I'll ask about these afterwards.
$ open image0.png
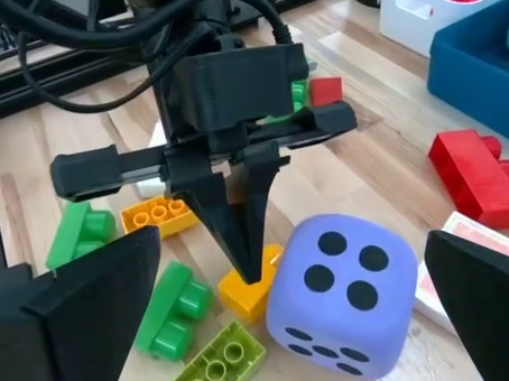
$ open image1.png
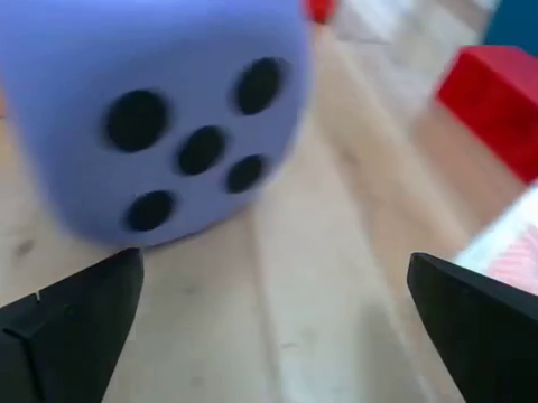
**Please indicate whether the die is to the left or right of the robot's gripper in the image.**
left

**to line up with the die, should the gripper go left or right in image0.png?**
right

